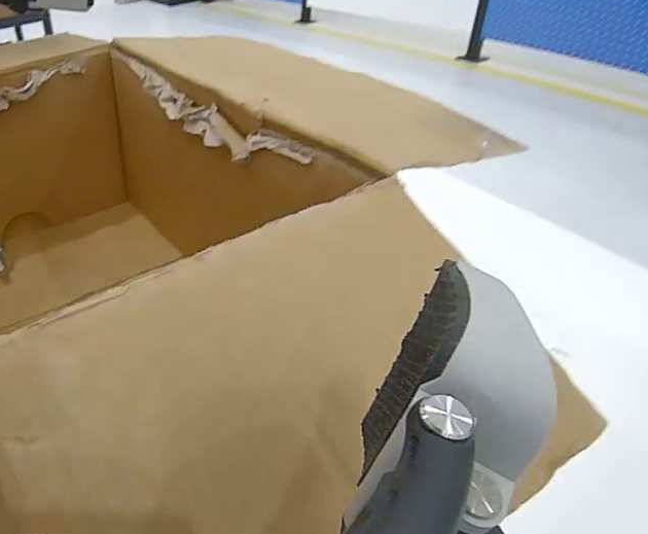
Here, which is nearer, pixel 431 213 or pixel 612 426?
pixel 612 426

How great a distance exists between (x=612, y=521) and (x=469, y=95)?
251.8 centimetres

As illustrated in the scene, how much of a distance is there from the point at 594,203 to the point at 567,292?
5.176ft

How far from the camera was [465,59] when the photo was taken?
3042 millimetres

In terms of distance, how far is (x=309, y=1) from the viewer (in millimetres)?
3664

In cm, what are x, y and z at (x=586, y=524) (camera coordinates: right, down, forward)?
(13.8, 13.9, 30.6)

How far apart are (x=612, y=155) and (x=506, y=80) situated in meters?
0.822

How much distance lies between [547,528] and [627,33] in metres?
2.854

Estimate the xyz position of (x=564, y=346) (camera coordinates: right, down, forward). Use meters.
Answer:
(0.165, 0.058, 0.406)

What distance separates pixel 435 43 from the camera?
3266mm

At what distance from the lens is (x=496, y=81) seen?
274.9cm

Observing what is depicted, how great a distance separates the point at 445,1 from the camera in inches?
121.07

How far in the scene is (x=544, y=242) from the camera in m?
0.510

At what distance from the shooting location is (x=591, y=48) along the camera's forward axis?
2.700m

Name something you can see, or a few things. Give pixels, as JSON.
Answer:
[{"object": "box floor", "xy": [82, 263]}]

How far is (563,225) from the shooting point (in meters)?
1.729
